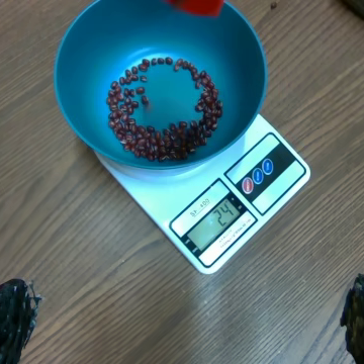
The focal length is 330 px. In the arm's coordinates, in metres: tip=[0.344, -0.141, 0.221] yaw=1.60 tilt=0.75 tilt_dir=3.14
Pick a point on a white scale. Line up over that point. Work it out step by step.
White scale: at (267, 172)
Going straight down, the gripper lands at: (183, 286)
Gap right in the image ≈ 0.080 m
Gap up in the image ≈ 0.110 m
Image right, in the arm's axes = (cos(yaw), sin(yaw)) = (cos(1.60), sin(1.60)) = (-0.029, 1.000)
Image up, in the arm's axes = (-sin(yaw), cos(yaw)) = (-1.000, -0.029)
Move = gap right × image right + gap up × image up = 0.080 × (-0.029, 1.000) + 0.110 × (-1.000, -0.029) = (-0.112, 0.077) m
New position = tip + move = (0.344, -0.141) + (-0.112, 0.077) = (0.232, -0.064) m
Distance to move = √((-0.112)² + 0.077²) = 0.136 m
Lined up before the move (within 0.02 m)? 0.136 ≥ 0.02, so no
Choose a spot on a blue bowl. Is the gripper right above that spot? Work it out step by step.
Blue bowl: at (85, 71)
Going straight down, the gripper lands at: (183, 286)
Gap right in the image ≈ -0.090 m
Gap up in the image ≈ 0.181 m
Image right, in the arm's axes = (cos(yaw), sin(yaw)) = (cos(1.60), sin(1.60)) = (-0.029, 1.000)
Image up, in the arm's axes = (-sin(yaw), cos(yaw)) = (-1.000, -0.029)
Move = gap right × image right + gap up × image up = -0.090 × (-0.029, 1.000) + 0.181 × (-1.000, -0.029) = (-0.178, -0.095) m
New position = tip + move = (0.344, -0.141) + (-0.178, -0.095) = (0.166, -0.236) m
Distance to move = √((-0.178)² + (-0.095)²) = 0.202 m
Lined up (within 0.02 m)? 0.202 ≥ 0.02, so no
